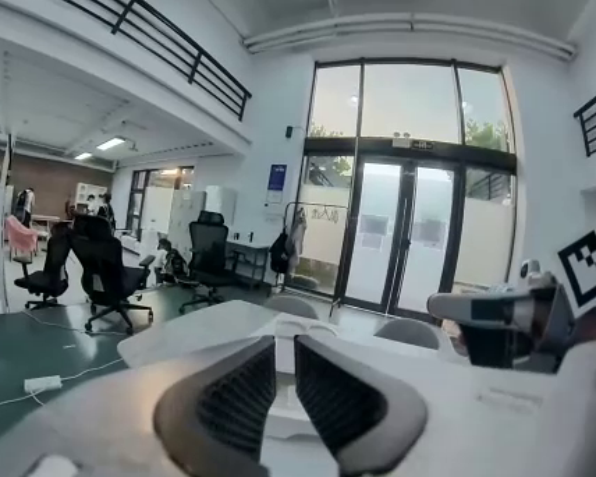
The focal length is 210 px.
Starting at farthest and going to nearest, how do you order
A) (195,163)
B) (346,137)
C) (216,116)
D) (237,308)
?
(195,163) → (346,137) → (216,116) → (237,308)

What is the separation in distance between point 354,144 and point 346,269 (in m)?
1.960

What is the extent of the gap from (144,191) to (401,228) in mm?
5796

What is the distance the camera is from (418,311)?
2.871 meters

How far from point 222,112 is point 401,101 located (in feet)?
9.275

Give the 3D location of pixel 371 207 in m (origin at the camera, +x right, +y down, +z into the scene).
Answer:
(1.108, -0.467, 3.096)

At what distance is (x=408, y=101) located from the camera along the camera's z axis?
2.807 metres

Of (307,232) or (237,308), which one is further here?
(307,232)

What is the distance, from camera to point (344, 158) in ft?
10.499

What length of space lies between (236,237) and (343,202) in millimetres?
1900

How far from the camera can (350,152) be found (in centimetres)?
314.0

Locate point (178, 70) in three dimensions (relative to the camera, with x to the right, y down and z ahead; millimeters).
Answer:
(-1561, -2265, 2080)

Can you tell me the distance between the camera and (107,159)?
4.201 metres

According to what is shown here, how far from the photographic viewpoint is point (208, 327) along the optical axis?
695mm

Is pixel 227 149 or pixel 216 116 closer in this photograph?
pixel 216 116

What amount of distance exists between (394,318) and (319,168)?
2642 mm

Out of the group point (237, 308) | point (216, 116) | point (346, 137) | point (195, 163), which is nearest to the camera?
point (237, 308)

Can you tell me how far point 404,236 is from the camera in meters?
2.940

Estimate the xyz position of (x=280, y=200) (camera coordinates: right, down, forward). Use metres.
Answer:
(-0.274, -0.613, 3.308)

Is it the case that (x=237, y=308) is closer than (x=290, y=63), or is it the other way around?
(x=237, y=308)

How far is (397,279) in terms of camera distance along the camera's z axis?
2.984 metres

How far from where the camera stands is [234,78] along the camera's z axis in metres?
2.977

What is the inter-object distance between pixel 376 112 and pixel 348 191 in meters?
1.403
